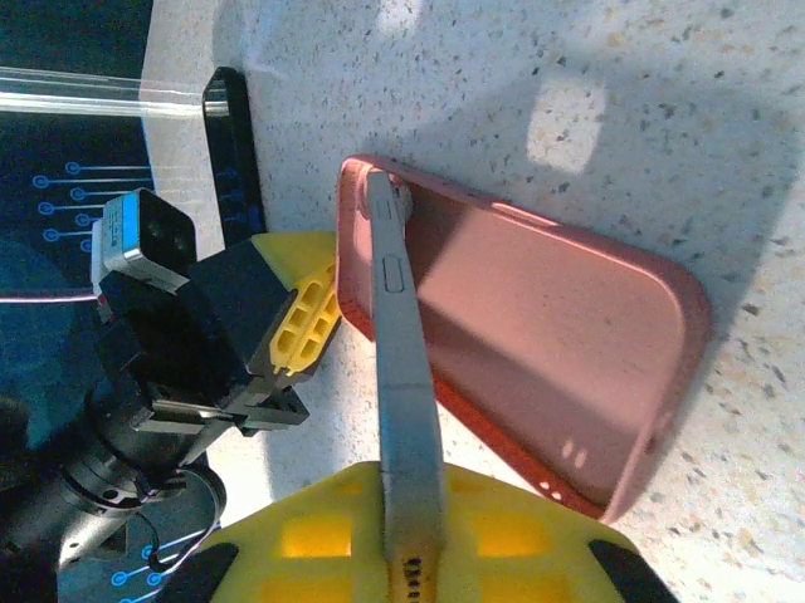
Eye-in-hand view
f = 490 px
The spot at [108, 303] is 100 mm above the work surface.
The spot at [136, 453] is 100 mm above the work surface.
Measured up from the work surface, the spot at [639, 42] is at 0 mm.
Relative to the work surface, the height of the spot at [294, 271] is 34 mm.
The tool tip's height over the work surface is 63 mm.
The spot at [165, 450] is 89 mm above the work surface.
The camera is 110 mm above the work surface.
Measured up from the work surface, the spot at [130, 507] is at 106 mm.
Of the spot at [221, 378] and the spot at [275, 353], the spot at [275, 353] is lower.
